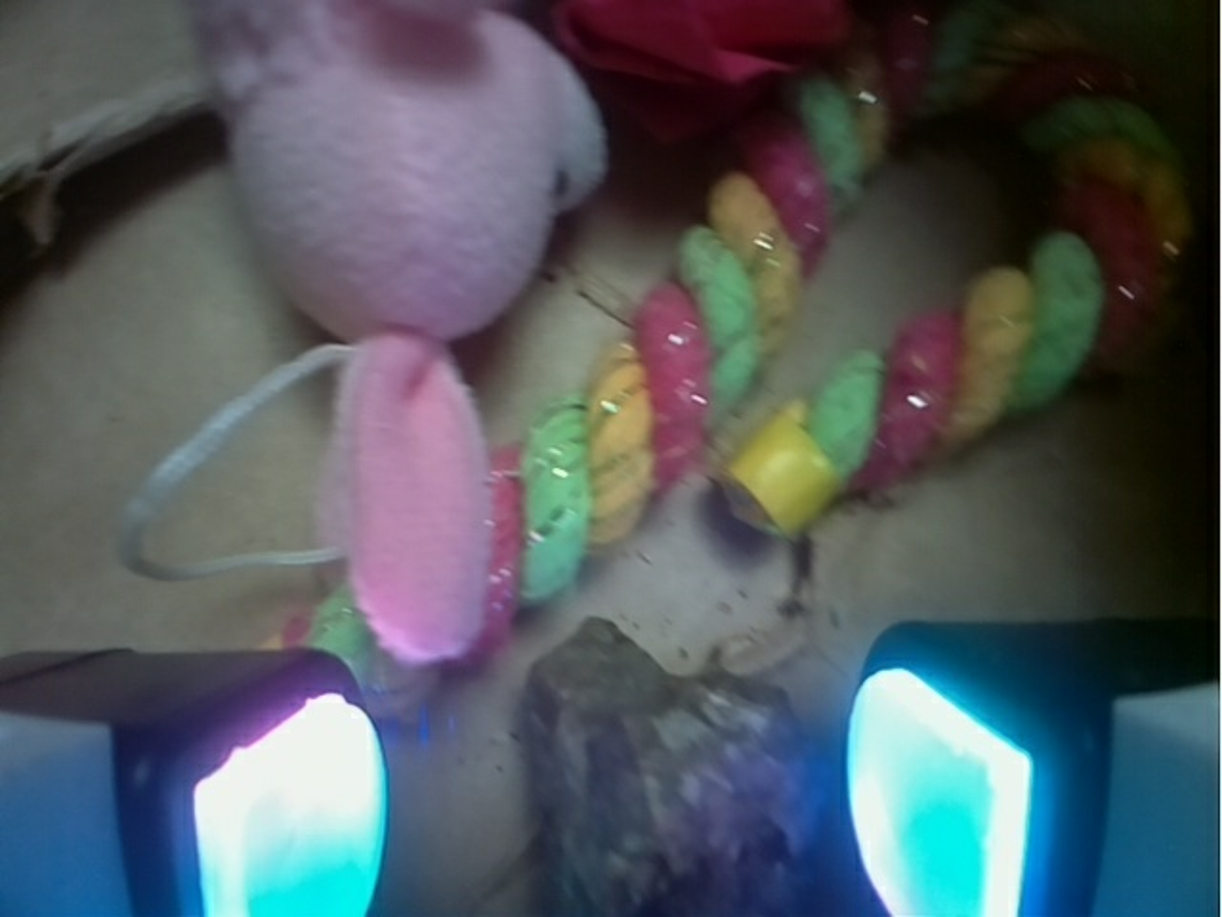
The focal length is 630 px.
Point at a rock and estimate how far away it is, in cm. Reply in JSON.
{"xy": [676, 784], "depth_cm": 5.4}
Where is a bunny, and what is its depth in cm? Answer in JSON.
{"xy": [413, 138], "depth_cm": 5.3}
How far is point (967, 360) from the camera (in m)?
0.073
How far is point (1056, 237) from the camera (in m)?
0.075
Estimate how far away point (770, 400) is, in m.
0.092
